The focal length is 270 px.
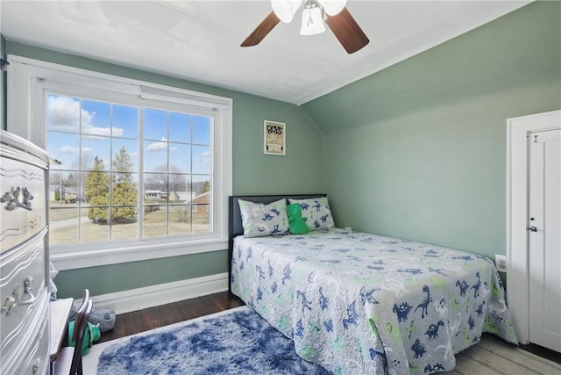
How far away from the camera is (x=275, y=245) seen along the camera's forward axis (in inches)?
105

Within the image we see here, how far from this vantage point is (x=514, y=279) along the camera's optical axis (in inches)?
84.4

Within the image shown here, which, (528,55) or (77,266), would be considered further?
(77,266)

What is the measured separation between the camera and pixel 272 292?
7.79 feet

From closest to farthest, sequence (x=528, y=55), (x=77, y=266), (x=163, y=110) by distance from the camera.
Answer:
(x=528, y=55) < (x=77, y=266) < (x=163, y=110)

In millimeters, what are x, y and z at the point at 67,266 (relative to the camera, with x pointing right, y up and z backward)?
(-1890, -701, -2420)

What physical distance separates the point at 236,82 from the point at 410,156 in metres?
2.11

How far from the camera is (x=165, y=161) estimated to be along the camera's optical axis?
9.82 ft

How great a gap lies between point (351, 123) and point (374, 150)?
0.51 metres

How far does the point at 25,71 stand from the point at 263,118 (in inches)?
90.5

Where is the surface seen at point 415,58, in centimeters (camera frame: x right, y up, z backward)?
(121, 115, -243)

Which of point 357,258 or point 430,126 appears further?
point 430,126

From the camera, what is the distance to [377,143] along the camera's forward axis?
3.31 meters

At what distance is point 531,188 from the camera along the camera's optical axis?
2082 mm

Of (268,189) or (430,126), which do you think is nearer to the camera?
(430,126)

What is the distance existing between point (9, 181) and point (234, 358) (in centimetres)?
177

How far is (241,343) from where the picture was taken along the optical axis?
83.5 inches

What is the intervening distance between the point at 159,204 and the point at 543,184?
342 cm

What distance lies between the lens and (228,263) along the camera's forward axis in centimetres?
326

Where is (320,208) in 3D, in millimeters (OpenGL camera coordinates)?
(529, -279, -3613)

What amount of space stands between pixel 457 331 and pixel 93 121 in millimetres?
3491

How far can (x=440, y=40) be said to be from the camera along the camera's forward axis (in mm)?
2195

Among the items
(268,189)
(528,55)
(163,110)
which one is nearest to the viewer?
(528,55)
